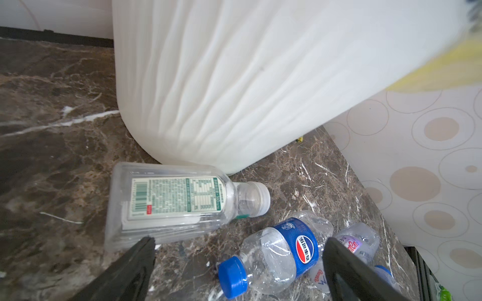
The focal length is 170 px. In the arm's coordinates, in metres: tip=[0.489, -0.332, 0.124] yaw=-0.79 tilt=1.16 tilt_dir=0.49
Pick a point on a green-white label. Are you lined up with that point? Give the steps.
Green-white label: at (163, 196)
Where the gripper would land if it went straight down: (179, 260)
Error right in the picture ≈ -0.038 m
Error up in the picture ≈ 0.036 m
Picture right, in the arm's axes = (cos(yaw), sin(yaw)) = (cos(-0.79), sin(-0.79)) = (0.704, -0.710)
Picture up, in the arm's axes = (-sin(yaw), cos(yaw)) = (0.710, 0.704)
Move = error right × picture right + error up × picture up = -0.038 × (0.704, -0.710) + 0.036 × (0.710, 0.704) = (-0.001, 0.052) m
New position = tip + move = (0.489, -0.332) + (-0.001, 0.052) = (0.488, -0.280) m
Length of the move = √((-0.001)² + 0.052²) = 0.052 m
Lined up (within 0.02 m)? 0.052 ≥ 0.02, so no
